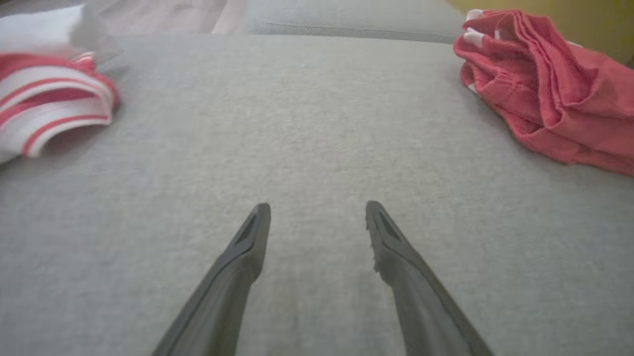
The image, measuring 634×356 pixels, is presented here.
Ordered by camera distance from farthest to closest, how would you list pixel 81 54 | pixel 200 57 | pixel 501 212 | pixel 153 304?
pixel 200 57 > pixel 81 54 > pixel 501 212 > pixel 153 304

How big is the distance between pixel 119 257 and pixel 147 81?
160 millimetres

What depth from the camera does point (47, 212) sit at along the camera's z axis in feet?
0.389

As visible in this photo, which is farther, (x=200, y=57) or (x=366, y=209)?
(x=200, y=57)

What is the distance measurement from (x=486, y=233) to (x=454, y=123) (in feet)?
0.302

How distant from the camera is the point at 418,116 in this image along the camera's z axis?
18.4 centimetres

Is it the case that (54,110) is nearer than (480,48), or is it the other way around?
(54,110)

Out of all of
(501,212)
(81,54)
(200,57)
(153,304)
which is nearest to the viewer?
(153,304)

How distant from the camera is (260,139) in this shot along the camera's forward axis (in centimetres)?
15.8

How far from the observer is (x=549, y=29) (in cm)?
15.7

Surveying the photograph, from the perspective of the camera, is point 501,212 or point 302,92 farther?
point 302,92

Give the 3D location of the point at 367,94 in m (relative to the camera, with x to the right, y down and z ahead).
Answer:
(0.042, -0.079, 0.200)

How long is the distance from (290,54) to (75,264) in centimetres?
23.8

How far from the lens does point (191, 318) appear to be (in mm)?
58

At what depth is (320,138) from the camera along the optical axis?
16.2cm

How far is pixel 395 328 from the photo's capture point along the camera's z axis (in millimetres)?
100

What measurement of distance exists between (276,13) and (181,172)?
46.2cm

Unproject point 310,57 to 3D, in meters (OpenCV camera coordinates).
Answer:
(-0.007, -0.134, 0.243)

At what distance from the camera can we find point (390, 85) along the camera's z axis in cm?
21.3

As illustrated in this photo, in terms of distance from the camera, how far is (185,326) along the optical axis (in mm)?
56

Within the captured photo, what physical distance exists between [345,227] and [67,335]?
12.5 centimetres

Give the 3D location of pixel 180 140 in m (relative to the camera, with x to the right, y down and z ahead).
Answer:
(-0.088, -0.031, 0.154)

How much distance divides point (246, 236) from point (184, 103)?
0.145 meters
